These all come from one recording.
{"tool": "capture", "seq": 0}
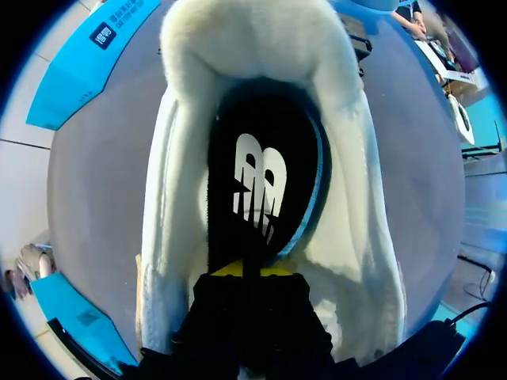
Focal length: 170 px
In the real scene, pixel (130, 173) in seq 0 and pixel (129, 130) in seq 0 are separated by 5cm, point to point.
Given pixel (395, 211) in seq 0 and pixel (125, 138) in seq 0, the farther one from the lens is pixel (125, 138) in seq 0.
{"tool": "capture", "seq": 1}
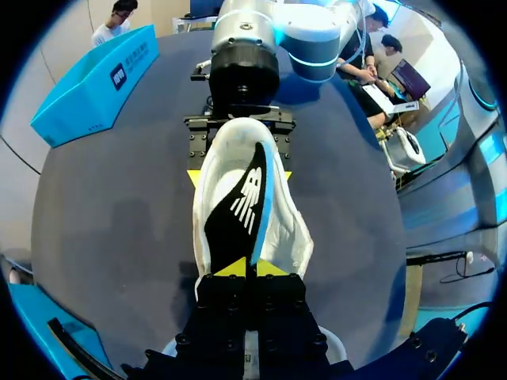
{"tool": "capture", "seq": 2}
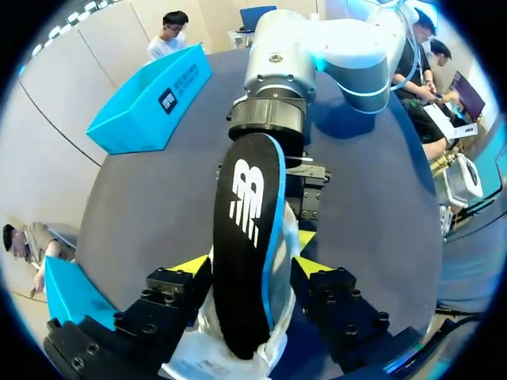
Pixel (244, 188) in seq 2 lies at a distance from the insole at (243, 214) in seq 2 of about 2cm.
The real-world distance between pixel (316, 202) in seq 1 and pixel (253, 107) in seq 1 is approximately 17cm.
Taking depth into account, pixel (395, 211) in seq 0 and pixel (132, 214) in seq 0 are 27cm apart.
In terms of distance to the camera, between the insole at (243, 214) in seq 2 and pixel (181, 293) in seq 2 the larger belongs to the insole at (243, 214) in seq 2.
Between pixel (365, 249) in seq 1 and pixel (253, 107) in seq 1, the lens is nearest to pixel (253, 107) in seq 1.
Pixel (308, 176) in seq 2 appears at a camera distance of 17cm.
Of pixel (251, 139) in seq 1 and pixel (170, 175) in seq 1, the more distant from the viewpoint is pixel (170, 175) in seq 1.
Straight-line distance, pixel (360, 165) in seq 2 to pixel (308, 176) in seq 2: 16cm.
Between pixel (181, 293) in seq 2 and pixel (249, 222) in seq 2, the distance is 7cm.
